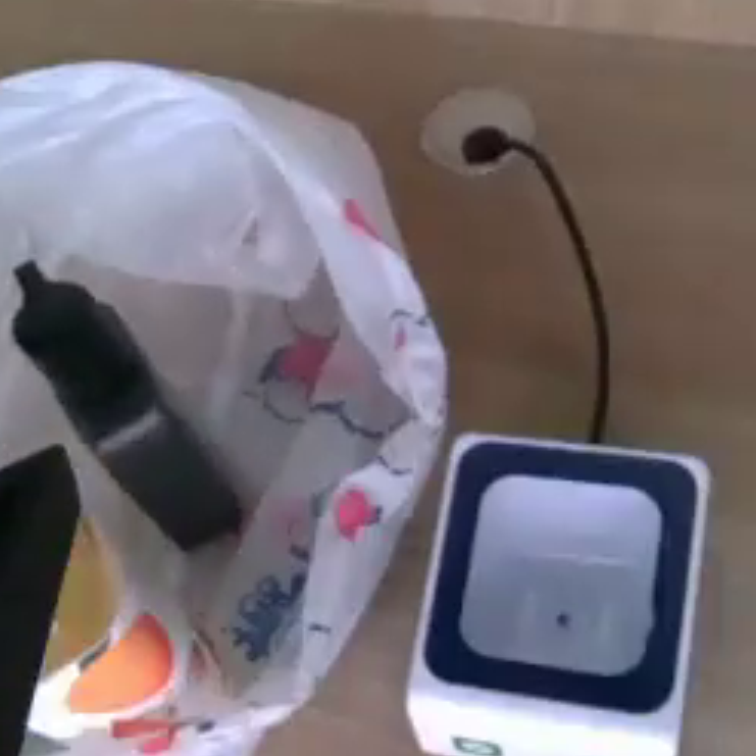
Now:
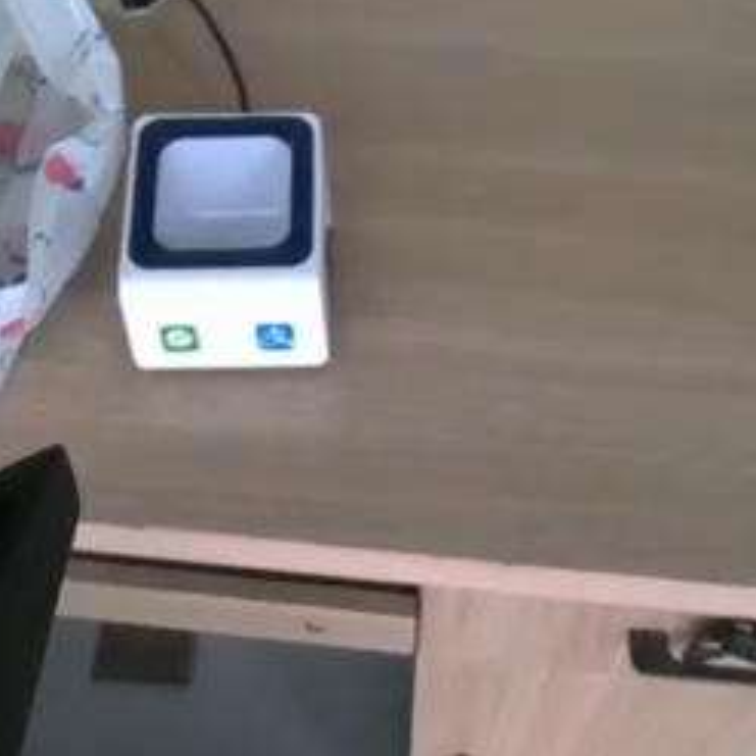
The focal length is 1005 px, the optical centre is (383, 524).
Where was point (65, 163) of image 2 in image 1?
[361, 498]
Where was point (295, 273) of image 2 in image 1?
[642, 722]
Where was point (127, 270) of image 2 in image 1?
[420, 676]
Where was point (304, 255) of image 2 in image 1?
[660, 698]
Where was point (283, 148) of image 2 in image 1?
[649, 506]
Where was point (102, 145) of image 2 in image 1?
[409, 474]
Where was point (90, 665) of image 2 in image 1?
hidden
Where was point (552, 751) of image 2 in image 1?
out of view
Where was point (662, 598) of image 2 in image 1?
out of view
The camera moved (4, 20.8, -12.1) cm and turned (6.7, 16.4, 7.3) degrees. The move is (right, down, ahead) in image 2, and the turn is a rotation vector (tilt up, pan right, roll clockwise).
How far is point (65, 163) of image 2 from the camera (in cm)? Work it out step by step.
Match in image 1: (361, 498)
Lens distortion: small
With the camera's turn undone = (361, 498) rotated by (-6.7, -16.4, -7.3) degrees = (67, 640)
Parallax in y = 640 − 163 = 477 px
Pixels from centre = 640 − 524 = 116 px
Depth = (focal length × move down − pixels from centre × move ahead) / parallax = (1005 × 20.8 − 116 × (-12.1)) / 477 = (20904 − (-1403.6)) / 477 = 22307.6 / 477 = 46.8 cm
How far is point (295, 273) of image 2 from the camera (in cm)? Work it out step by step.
Match in image 1: (642, 722)
Lens distortion: small
With the camera's turn undone = (642, 722) rotated by (-6.7, -16.4, -7.3) degrees = (383, 822)
Parallax in y = 822 − 273 = 549 px
Pixels from centre = 822 − 524 = 298 px
Depth = (focal length × move down − pixels from centre × move ahead) / parallax = (1005 × 20.8 − 298 × (-12.1)) / 549 = (20904 − (-3605.8)) / 549 = 24509.8 / 549 = 44.6 cm
